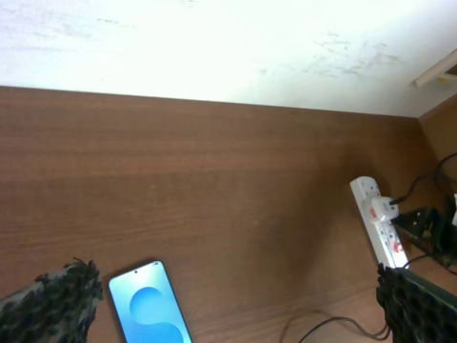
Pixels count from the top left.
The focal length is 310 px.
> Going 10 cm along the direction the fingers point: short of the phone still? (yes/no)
yes
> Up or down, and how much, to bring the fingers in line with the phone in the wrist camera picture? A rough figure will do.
down 27 cm
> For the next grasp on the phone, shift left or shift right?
left
